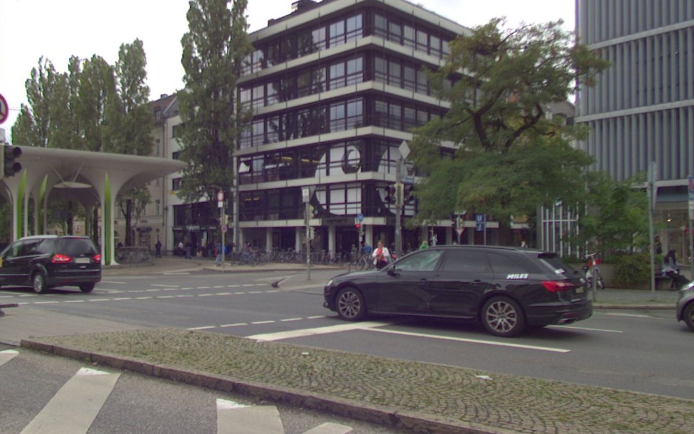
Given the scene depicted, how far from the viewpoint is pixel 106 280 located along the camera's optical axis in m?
16.8

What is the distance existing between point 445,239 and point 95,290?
46.3m

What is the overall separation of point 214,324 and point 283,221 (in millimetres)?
53369

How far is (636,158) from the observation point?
3610 cm

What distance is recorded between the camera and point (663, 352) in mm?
8900

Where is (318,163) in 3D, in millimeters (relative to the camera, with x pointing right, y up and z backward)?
(-2629, 4587, -54336)

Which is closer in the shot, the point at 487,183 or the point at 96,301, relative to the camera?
the point at 96,301

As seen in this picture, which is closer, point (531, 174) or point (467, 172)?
point (531, 174)

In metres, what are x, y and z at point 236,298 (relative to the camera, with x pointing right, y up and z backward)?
(-3.16, -2.26, -17.05)

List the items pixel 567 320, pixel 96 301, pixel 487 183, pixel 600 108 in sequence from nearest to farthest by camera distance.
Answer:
pixel 567 320 → pixel 96 301 → pixel 487 183 → pixel 600 108

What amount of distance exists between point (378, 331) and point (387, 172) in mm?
42945

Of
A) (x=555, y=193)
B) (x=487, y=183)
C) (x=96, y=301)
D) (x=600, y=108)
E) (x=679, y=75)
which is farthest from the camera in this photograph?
(x=600, y=108)

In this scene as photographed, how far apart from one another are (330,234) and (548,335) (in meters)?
44.5

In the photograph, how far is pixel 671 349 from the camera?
9156mm

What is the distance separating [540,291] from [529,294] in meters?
0.15

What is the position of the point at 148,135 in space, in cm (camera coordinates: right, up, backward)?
(-2311, 926, -6858)

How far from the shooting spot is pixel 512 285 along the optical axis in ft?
32.3

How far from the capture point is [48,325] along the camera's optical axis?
30.8 feet

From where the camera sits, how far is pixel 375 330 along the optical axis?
10293 millimetres

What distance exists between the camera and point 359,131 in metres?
50.2

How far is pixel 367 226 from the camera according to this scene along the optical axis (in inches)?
1954

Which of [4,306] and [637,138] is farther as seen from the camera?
[637,138]

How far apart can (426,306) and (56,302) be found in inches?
373
